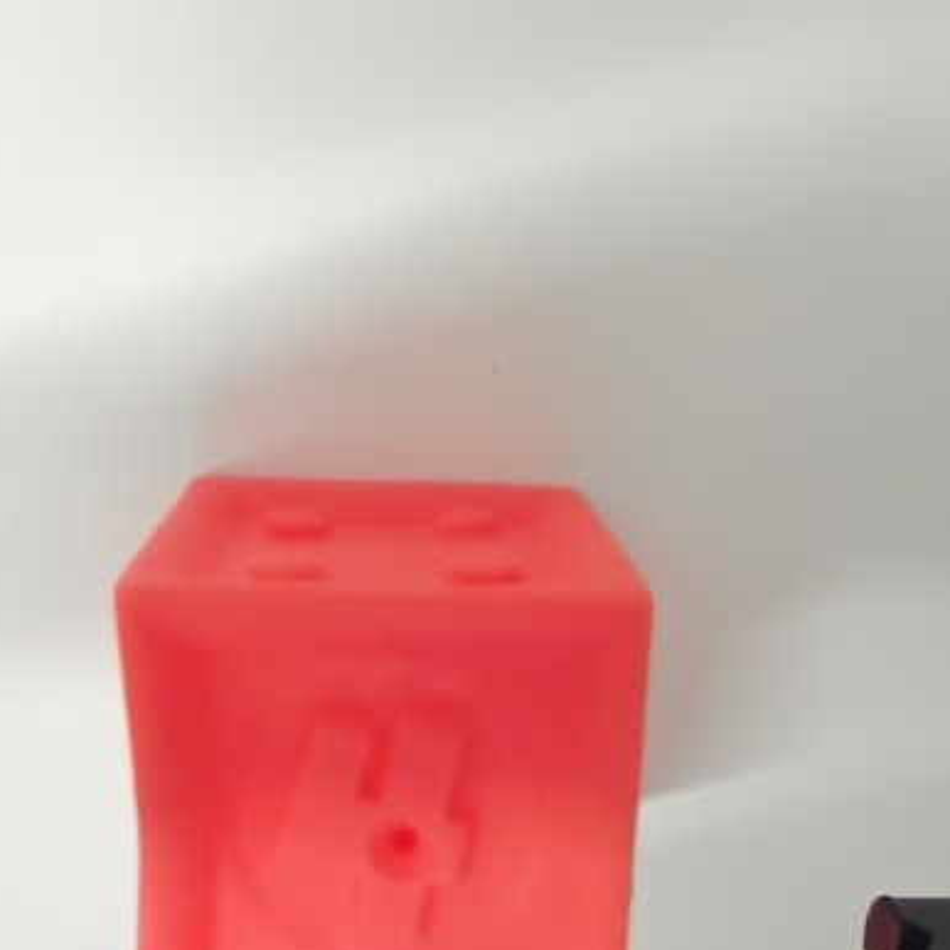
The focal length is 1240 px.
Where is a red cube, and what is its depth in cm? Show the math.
Pixel: (387, 678)
Opposite edges: (134, 759), (638, 766)
Span in the image = √((638 - 134)² + (766 - 759)²) = 504 px
Actual span ≈ 5.3 cm
Distance from the camera = focal length · actual span / span in the image = 1240 · 5.3 / 504 = 13.0 cm
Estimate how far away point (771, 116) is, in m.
0.158
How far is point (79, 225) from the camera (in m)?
0.162
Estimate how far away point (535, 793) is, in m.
0.133
